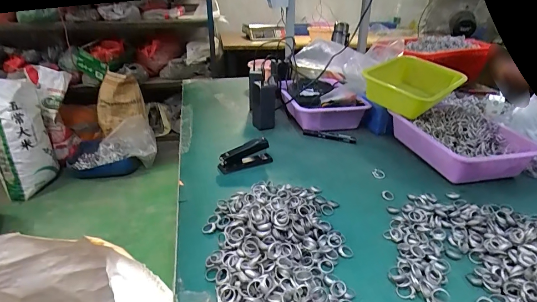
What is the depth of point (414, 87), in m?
0.866
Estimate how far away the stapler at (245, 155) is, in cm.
74.4
